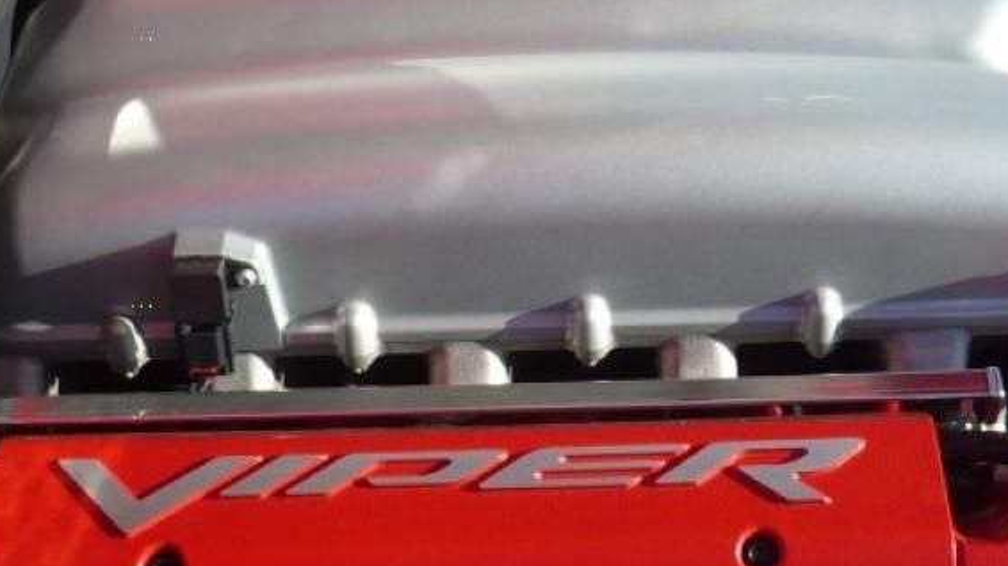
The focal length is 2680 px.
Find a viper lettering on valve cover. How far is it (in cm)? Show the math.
Position in the image: (471, 468)
Edge pixels: (77, 485), (859, 447)
Apparent size = sqrt((859 - 77)**2 + (485 - 447)**2) = 783 px
Real size ~ 40.3 cm
Depth = focal length * real size / apparent size = 2680 * 40.3 / 783 = 137.9 cm
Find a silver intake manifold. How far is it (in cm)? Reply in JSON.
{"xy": [588, 157], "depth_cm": 143.7}
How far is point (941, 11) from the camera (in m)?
1.572
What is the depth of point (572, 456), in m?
1.387
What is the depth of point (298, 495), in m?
1.369
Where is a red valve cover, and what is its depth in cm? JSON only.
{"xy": [558, 550], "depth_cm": 135.2}
